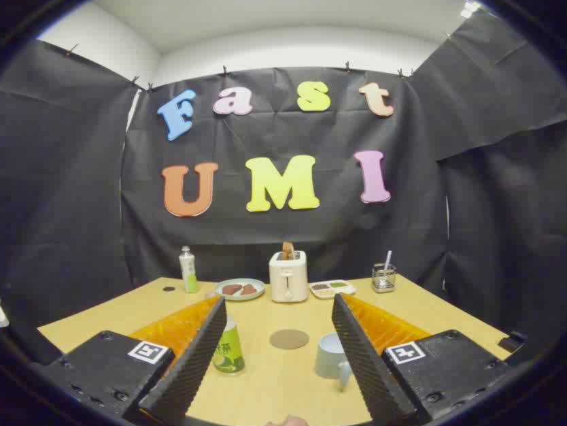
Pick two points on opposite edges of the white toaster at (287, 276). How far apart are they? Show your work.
Physical size ≈ 12.0 cm
Edge pixels: (270, 277), (307, 275)
Apparent size = √((307 − 270)² + (277 − 275)²) = 37 px
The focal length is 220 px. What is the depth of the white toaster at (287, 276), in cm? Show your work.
Distance from the camera = focal length × physical size / apparent size = 220 × 12.0 / 37 = 71.4 cm
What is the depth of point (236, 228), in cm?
101.7
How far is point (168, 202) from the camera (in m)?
1.017
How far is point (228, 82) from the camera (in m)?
1.114
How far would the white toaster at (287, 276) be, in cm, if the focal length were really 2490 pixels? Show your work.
Distance from the camera = focal length × physical size / apparent size = 2490 × 12.0 / 37 = 807.6 cm
